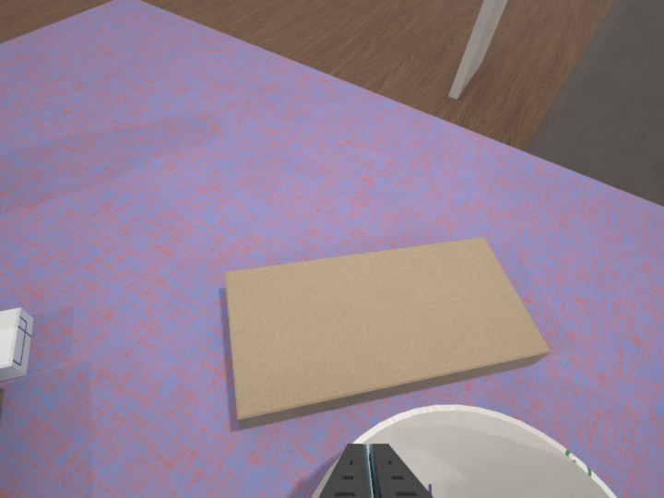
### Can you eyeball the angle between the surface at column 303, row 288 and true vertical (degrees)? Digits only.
90

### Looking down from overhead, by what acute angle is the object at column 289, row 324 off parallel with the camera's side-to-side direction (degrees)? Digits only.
13

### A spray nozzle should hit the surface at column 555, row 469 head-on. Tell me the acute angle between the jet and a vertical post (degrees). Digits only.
60

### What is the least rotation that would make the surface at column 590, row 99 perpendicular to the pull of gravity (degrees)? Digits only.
90

